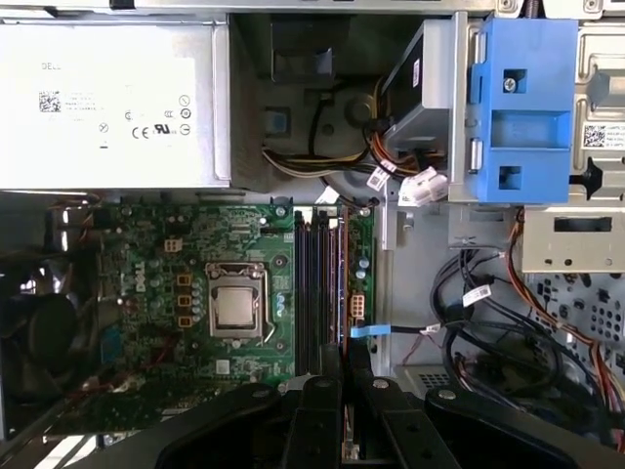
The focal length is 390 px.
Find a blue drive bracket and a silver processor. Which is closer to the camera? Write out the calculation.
Blue drive bracket: pixel (519, 106), depth: about 17.3 cm
Silver processor: pixel (234, 307), depth: about 33.4 cm
Comparison: 17.3 < 33.4
Answer: blue drive bracket
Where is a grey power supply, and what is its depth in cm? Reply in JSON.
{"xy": [107, 99], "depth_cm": 18.3}
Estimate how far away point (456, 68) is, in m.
0.177
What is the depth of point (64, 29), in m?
0.179
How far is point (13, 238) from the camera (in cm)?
23.4
